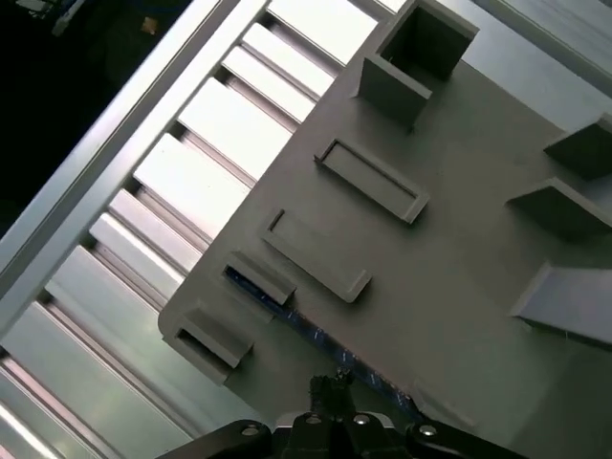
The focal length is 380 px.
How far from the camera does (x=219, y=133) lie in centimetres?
20.8

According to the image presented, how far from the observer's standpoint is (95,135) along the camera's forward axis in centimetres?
21.0

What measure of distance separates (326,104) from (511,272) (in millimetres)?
127

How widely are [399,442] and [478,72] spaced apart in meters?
0.181

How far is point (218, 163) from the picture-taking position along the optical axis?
0.683 feet

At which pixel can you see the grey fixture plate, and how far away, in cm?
(459, 230), 19.0 cm

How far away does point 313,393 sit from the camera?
15.0 cm

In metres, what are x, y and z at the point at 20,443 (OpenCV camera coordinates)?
(-0.155, 0.114, 0.205)

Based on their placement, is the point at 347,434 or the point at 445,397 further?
the point at 445,397

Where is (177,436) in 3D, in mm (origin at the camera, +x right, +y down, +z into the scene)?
(-67, 107, 199)

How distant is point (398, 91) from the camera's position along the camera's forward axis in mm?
166

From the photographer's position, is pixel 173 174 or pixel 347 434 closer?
pixel 347 434

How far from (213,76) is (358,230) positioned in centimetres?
11.8

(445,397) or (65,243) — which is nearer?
(445,397)

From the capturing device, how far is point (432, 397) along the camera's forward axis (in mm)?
186

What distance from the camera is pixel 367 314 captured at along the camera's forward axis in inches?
7.54

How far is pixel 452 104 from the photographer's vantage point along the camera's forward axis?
0.636 ft

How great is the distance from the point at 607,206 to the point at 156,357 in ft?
0.745
